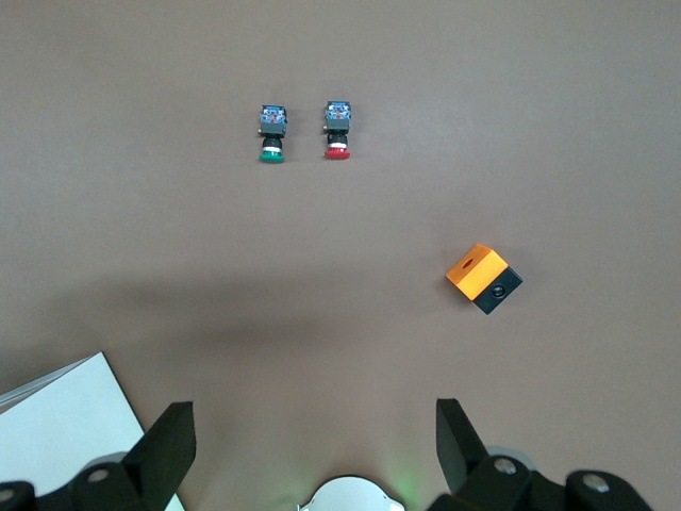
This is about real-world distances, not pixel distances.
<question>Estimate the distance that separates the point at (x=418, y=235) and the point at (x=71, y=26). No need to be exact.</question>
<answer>about 62 cm</answer>
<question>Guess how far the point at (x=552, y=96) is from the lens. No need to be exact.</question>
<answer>about 61 cm</answer>
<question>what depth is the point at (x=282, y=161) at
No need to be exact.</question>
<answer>about 64 cm</answer>
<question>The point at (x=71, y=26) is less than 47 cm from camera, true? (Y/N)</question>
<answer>N</answer>
